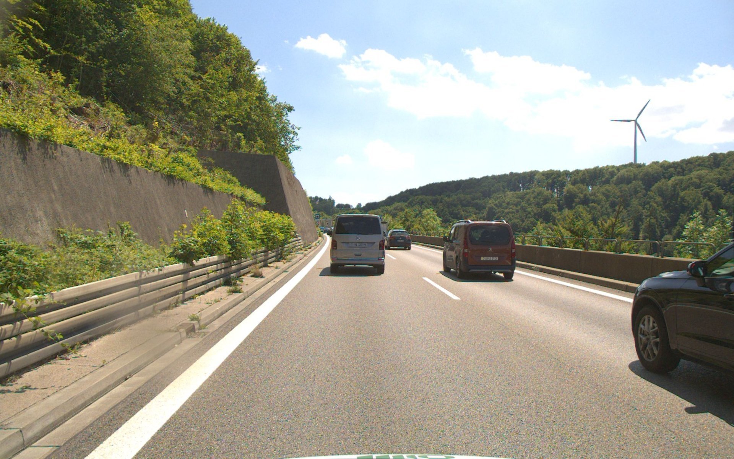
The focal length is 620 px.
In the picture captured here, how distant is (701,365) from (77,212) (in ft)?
33.1

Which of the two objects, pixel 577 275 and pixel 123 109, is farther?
pixel 123 109

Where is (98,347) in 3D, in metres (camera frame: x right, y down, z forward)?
(-3.15, 1.33, 7.11)

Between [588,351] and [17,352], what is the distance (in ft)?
21.5

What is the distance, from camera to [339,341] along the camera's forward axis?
8432 millimetres

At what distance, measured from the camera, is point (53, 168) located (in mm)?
10737

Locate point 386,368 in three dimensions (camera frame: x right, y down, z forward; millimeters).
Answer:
(150, 1535, 6993)

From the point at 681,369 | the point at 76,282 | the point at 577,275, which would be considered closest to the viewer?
the point at 681,369

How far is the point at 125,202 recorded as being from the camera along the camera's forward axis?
13.8m

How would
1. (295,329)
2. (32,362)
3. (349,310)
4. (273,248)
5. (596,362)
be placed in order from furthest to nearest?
(273,248), (349,310), (295,329), (596,362), (32,362)

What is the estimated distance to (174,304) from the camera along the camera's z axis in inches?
410

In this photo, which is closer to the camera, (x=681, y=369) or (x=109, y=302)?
(x=681, y=369)

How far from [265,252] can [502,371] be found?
1583 cm

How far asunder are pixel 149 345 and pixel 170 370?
3.54 feet

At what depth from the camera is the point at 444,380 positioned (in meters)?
6.35

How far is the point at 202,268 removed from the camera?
12592 mm

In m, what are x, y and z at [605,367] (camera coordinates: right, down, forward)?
(2.65, 1.54, 7.03)

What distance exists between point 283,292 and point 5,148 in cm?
681

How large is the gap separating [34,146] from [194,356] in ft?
17.5

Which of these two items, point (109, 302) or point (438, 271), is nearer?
point (109, 302)

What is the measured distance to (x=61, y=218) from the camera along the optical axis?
10.5 m

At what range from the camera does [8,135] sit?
9447 mm

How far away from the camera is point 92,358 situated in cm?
651
